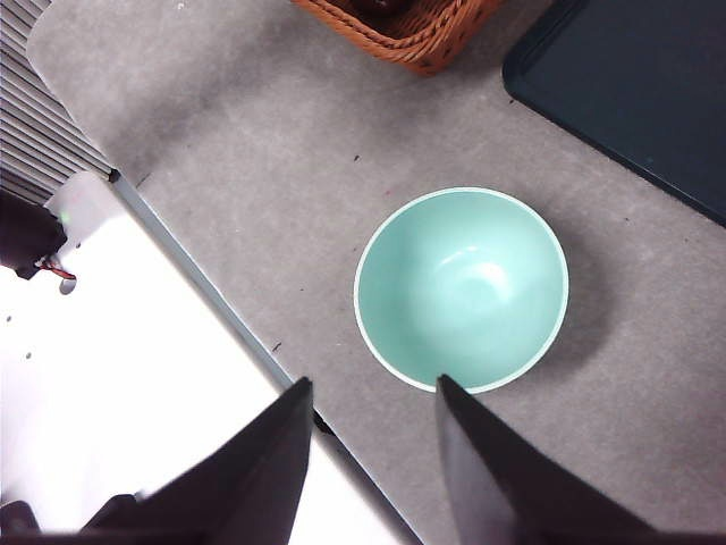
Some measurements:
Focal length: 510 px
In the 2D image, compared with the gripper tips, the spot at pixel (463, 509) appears lower.
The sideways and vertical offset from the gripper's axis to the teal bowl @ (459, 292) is 57 mm right and 63 mm down.
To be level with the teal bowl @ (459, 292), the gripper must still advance 204 mm.
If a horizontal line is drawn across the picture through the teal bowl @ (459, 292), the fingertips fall below it.
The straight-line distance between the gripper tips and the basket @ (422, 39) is 282 mm.
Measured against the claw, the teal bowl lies right.
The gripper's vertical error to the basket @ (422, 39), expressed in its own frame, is 92 mm up.
